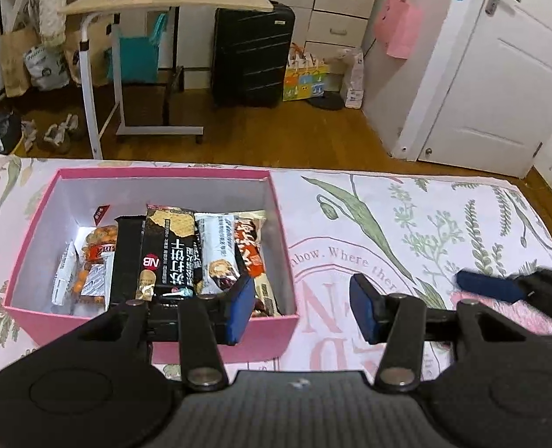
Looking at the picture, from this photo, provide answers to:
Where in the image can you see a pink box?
(281,213)

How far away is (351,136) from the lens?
1.558 meters

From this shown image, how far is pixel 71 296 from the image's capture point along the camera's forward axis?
31.5cm

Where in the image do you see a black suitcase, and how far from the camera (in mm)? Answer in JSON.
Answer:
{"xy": [250, 52], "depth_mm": 1362}

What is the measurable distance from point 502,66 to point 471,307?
1560 millimetres

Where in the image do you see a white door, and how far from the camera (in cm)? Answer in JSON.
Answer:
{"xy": [513, 65], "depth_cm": 107.8}

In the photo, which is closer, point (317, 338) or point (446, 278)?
point (317, 338)

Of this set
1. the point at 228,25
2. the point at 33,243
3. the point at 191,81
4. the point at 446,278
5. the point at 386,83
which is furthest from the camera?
the point at 191,81

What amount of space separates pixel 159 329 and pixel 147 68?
1497 millimetres

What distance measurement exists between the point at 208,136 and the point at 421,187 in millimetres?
1013

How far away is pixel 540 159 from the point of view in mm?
1454

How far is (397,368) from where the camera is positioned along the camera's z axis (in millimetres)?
63

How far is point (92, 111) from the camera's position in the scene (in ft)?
2.765

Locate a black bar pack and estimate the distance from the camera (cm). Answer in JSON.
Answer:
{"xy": [167, 254], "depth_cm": 30.6}

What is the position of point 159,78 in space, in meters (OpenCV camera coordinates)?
(-0.565, -0.683, 1.387)

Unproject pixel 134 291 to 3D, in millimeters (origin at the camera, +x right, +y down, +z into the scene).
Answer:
(-128, 62, 274)

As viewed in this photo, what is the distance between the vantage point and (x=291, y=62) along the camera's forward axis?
1.559 meters

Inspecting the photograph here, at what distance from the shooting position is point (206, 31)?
1395mm

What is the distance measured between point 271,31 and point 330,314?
132.7 cm

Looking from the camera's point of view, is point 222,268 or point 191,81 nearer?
point 222,268

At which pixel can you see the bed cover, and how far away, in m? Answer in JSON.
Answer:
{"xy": [448, 232], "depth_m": 0.519}

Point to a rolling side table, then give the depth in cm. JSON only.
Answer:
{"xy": [162, 3], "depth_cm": 65.9}

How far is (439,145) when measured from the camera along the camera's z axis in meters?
1.426
